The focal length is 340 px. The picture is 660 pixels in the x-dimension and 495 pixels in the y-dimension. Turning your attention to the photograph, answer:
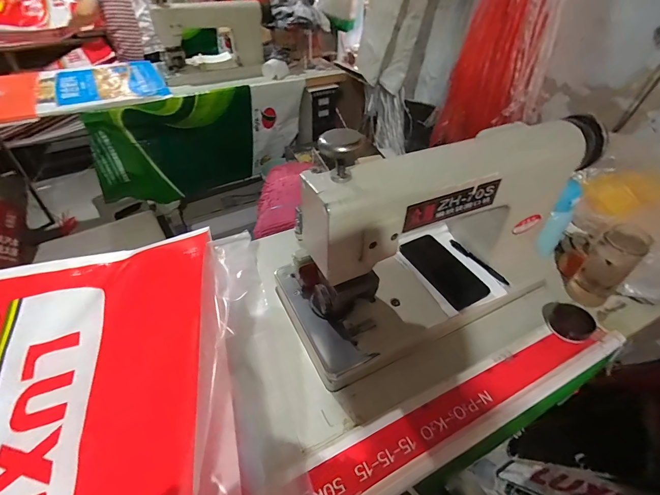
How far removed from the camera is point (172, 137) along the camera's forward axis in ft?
4.969

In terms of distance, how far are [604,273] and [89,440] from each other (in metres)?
0.805

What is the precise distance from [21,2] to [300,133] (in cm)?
169.8

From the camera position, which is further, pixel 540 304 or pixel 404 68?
pixel 404 68

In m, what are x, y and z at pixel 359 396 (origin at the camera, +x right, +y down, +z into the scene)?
(0.044, 0.222, 0.514)

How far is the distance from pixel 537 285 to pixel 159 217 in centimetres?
167.7

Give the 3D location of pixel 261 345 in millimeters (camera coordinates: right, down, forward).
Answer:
(-114, 164, 573)

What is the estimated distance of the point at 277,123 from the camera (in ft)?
5.541

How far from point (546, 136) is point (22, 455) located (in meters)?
0.861

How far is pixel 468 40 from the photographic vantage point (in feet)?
3.314

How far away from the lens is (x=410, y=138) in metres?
1.480

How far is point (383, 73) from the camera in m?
1.485

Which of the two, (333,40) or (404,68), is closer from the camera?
(404,68)

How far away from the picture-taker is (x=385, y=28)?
1.389 meters

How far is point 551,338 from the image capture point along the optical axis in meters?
0.578

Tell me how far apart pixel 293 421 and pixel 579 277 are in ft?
1.872

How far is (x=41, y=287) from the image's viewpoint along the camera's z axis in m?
0.557

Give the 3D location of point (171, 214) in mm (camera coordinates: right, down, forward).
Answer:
(-808, -170, 1755)

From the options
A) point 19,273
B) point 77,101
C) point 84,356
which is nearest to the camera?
point 84,356

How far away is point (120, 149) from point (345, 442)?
146.4 cm

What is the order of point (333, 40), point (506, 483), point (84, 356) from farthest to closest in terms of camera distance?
1. point (333, 40)
2. point (506, 483)
3. point (84, 356)

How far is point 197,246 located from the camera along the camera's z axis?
23.59 inches

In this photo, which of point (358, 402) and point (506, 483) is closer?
point (358, 402)
